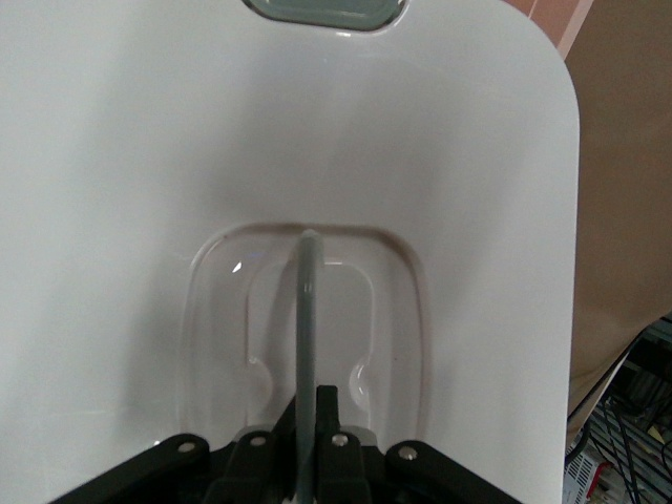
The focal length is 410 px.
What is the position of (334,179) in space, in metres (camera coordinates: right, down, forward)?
(-0.002, -0.031, 0.163)

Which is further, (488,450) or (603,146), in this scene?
(603,146)

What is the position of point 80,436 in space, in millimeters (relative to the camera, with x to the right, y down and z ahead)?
(-97, 68, 152)

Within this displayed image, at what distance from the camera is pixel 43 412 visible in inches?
5.85

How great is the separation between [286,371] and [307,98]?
4.30 inches

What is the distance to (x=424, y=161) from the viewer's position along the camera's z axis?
0.165 m

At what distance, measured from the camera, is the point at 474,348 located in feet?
0.564

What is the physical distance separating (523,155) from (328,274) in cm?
9.5

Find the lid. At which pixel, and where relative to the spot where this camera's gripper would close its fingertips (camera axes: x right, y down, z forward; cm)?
[156,158], offset (-5.8, -9.9, -1.3)

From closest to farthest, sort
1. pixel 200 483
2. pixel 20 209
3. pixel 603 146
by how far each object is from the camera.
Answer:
pixel 200 483 → pixel 20 209 → pixel 603 146

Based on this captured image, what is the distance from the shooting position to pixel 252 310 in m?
0.167

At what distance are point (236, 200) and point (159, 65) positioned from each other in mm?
55

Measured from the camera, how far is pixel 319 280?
168 mm

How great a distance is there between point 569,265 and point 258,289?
130mm

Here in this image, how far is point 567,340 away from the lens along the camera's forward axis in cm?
17.2

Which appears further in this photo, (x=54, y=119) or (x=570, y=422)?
(x=570, y=422)

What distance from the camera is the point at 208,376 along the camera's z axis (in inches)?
6.56

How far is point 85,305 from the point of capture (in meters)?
0.151
